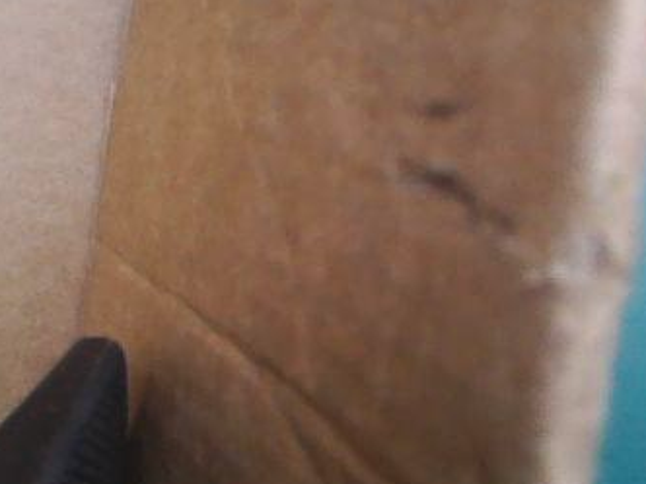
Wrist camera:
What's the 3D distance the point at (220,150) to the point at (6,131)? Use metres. 0.06 metres
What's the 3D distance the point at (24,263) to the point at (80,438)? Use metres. 0.06 metres
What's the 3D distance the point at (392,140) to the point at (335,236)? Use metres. 0.01 metres
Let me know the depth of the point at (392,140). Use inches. 3 inches
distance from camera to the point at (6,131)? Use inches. 6 inches
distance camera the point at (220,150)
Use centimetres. 10 centimetres
